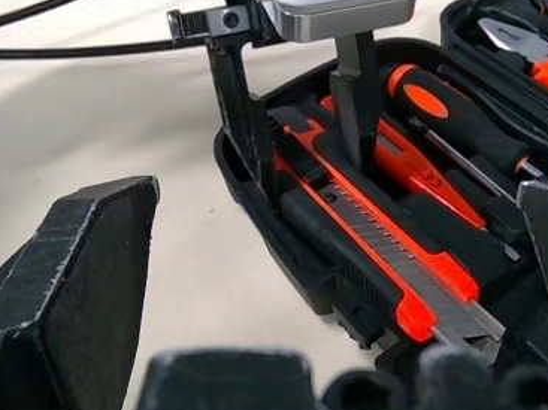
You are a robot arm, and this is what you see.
How far away does pixel (x=348, y=145) sit from the point where this was shot? Answer in a sentence. Answer: The camera is 25.0cm from pixel (x=348, y=145).
Compare the depth of the orange-and-black screwdriver located at (x=435, y=109) and pixel (x=362, y=2); which is closer to the camera? Answer in a sentence. Answer: Pixel (x=362, y=2) is nearer the lens.
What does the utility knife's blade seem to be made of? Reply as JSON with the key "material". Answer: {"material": "metal"}
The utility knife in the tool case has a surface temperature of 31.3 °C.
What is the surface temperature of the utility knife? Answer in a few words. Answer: 31.3 °C
I want to know how far pixel (x=547, y=2) is from the camera. Tell me briefly. Answer: Close to 32.3cm.
Measure pixel (x=509, y=52) to the orange-and-black screwdriver located at (x=435, y=109), straight line. Tell me briefly. Answer: Estimated: 6.0cm.
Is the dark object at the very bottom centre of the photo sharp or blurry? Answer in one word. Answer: Blurry
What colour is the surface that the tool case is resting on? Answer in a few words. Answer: Off-white or cream
